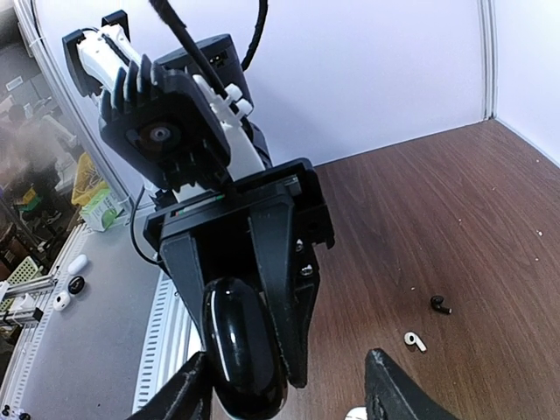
Question: how much distance between gripper fingers and the white earbud near x=411, y=339
Answer: 28.9 cm

Question: I need the distance from the fingertips to the black earbud near x=436, y=301.
Answer: 31.3 cm

